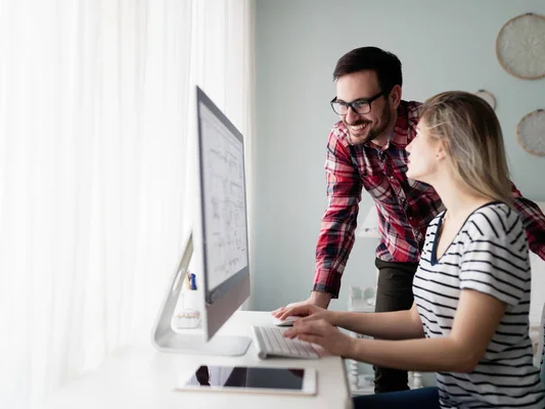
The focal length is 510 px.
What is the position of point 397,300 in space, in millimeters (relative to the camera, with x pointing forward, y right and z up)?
(1761, 429, -329)

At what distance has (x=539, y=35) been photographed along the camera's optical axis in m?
2.99

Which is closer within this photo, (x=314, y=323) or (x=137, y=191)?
(x=314, y=323)

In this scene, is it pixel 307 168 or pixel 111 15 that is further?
pixel 307 168

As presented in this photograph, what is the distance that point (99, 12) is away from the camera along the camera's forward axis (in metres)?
1.10

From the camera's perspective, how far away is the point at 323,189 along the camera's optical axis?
3149mm

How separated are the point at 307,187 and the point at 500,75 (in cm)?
132

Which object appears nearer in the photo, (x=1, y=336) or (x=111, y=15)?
(x=1, y=336)

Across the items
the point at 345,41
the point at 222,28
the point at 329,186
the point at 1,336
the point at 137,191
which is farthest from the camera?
the point at 345,41

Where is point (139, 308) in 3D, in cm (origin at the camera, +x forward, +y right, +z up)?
(135, -35, -27)

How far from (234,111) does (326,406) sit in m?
1.95

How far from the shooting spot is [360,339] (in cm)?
100

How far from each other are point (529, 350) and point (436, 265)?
24cm

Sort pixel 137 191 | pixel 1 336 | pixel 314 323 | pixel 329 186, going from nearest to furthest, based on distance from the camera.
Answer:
pixel 1 336 < pixel 314 323 < pixel 137 191 < pixel 329 186

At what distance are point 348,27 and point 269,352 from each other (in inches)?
100

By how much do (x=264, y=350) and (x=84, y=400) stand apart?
0.34 meters

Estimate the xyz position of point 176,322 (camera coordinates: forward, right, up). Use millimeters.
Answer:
(1290, -241, -296)

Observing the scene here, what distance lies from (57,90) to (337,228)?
1.03 m

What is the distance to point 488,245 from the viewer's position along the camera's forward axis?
938 millimetres

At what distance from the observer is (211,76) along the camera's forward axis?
2179mm

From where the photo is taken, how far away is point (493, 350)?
981mm

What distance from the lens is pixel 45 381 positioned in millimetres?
936

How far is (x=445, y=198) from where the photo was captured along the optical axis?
114 centimetres
